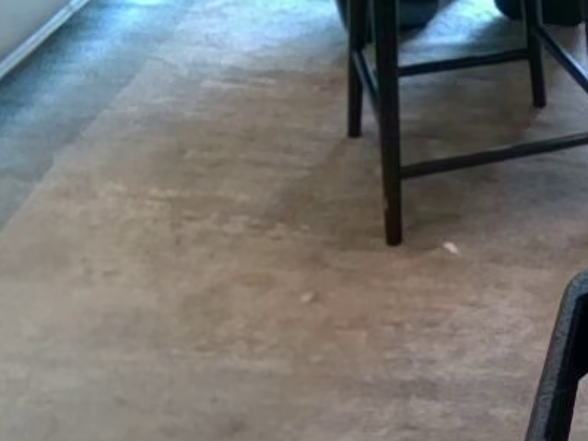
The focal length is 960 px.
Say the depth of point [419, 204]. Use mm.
1712 mm

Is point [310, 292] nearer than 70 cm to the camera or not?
no

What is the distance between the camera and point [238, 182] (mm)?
1845 mm

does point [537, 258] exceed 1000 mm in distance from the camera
yes

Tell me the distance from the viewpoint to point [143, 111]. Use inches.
83 in

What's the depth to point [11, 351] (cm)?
154 cm

